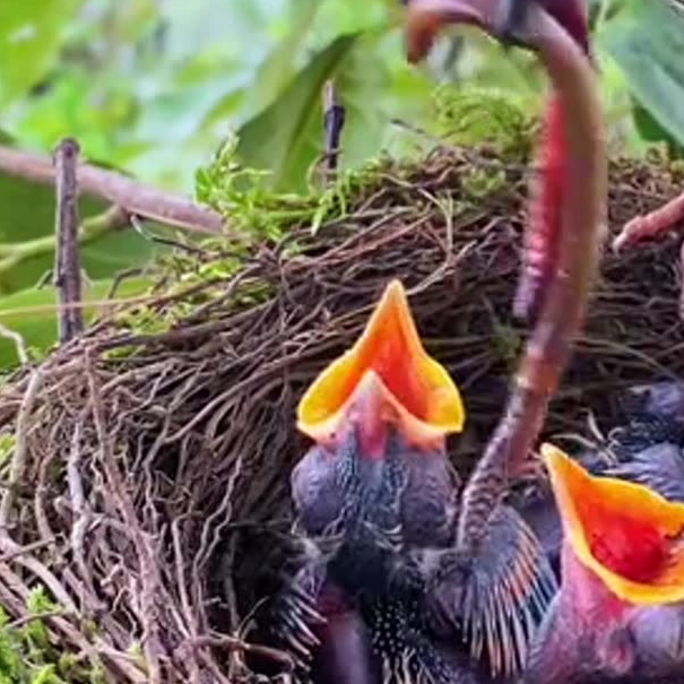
Question: checking depth order, the surface at x=511, y=19 or the surface at x=683, y=277 nearer the camera?
Answer: The surface at x=511, y=19

Question: what is the distance from camera to the surface at x=288, y=115 minus the distance to the dry stick at x=68, y=241
Answer: 9 cm

Question: How far away does the surface at x=611, y=326 sit from the point where this was shot?
Answer: 54 cm

Question: Estimate the real-world distance between the surface at x=683, y=277 and the dry stick at x=68, y=241.
Answer: 10 cm

